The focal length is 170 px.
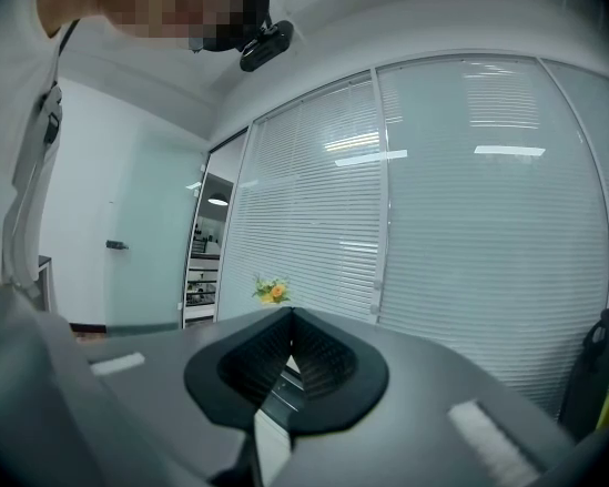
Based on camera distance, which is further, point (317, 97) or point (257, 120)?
point (257, 120)

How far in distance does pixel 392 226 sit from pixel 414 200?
0.135m

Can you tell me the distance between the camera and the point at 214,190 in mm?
2144

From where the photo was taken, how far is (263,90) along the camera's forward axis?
127.2cm

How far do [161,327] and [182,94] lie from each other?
303.2 cm

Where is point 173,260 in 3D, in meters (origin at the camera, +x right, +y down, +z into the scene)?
(-1.511, 0.222, 1.629)

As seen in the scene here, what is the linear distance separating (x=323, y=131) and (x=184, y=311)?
2388mm

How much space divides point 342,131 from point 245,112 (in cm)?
125.5

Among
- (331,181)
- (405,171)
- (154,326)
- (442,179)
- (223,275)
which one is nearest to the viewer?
(442,179)

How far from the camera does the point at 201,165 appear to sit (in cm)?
176.3

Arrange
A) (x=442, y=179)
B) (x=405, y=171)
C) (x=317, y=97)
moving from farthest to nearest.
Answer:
(x=317, y=97) → (x=405, y=171) → (x=442, y=179)

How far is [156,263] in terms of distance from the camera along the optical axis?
58.24 inches

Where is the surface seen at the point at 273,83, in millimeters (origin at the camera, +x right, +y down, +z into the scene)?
(-278, -1550, 1202)

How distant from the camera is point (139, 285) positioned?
1327 mm

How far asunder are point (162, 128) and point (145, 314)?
7.202 feet

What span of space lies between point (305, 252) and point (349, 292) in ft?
0.941

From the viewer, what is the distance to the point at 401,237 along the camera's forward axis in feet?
1.954

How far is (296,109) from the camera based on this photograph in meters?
1.012

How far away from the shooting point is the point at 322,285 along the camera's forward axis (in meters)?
0.767

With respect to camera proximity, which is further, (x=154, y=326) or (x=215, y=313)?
(x=154, y=326)

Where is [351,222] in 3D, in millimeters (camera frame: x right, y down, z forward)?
(205, -91, 722)

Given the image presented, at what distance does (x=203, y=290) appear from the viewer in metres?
2.297

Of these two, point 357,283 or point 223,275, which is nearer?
point 357,283
